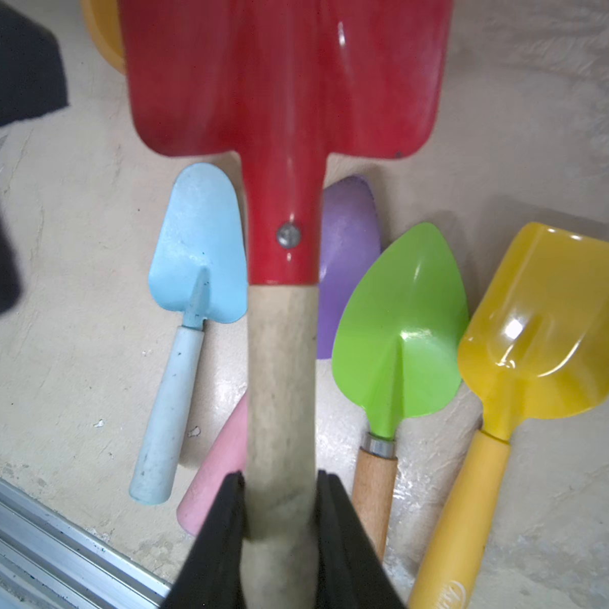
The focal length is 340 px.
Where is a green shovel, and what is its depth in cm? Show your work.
Location: (406, 313)
Edges: (336, 381), (453, 396)
Apparent size = √((453 - 336)² + (396 - 381)²) = 118 px
True size ≈ 6.6 cm
Distance from the camera = focal length · true size / apparent size = 340 · 6.6 / 118 = 19.0 cm
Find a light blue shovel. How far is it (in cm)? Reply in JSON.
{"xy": [197, 275], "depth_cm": 23.3}
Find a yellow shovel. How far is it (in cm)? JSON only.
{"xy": [576, 299], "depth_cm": 16.5}
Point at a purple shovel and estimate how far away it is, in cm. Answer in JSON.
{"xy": [349, 231], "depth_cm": 19.7}
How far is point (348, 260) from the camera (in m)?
0.201
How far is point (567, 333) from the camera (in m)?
0.168
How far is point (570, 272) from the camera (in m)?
0.165
